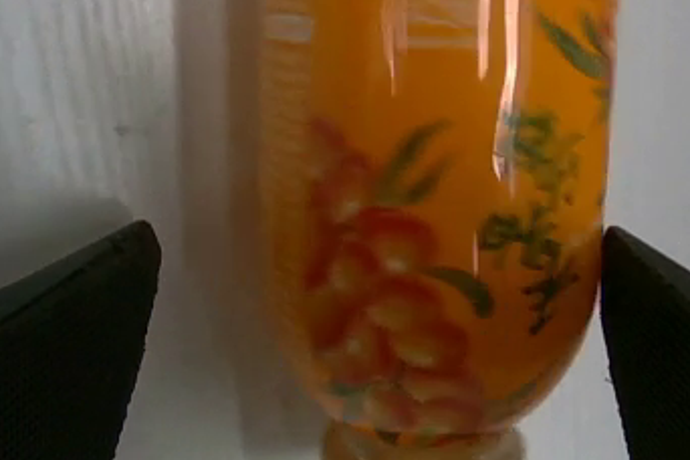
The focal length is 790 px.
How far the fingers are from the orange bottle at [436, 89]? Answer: roughly 4.9 centimetres
